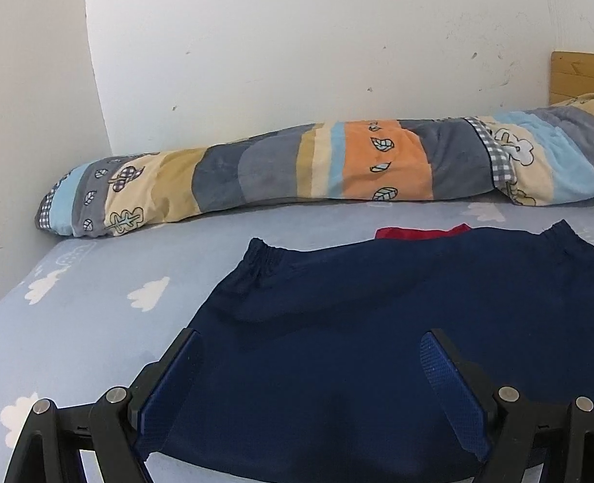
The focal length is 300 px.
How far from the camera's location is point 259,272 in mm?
389

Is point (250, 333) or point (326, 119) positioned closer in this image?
point (250, 333)

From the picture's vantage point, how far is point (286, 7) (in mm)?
814

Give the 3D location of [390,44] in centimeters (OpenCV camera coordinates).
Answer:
(32.0, -69.9, 85.4)

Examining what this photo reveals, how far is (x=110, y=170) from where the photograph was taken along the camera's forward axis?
0.684 meters

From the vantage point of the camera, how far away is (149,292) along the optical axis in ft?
1.399

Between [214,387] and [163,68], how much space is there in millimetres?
1150

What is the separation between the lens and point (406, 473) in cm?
15.1

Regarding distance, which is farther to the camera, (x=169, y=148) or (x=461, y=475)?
(x=169, y=148)

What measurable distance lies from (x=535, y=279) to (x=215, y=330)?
0.384 meters

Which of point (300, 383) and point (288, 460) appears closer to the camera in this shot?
point (288, 460)

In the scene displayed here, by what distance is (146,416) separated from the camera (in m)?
0.063

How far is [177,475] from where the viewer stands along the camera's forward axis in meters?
0.177

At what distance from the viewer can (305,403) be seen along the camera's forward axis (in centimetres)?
22.0

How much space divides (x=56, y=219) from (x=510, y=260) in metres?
1.039

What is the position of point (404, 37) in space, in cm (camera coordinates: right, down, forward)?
(36.8, -73.1, 83.4)

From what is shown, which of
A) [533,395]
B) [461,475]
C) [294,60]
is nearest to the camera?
[461,475]

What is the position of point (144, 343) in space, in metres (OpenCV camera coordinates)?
(-0.195, 0.127, 0.328)

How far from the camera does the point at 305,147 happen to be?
1.918ft

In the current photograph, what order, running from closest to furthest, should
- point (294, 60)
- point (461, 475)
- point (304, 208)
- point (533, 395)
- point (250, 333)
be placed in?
point (461, 475) < point (533, 395) < point (250, 333) < point (304, 208) < point (294, 60)

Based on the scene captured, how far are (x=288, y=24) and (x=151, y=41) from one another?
0.542 m

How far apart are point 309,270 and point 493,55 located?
3.742 feet

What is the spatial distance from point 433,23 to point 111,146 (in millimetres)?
1389
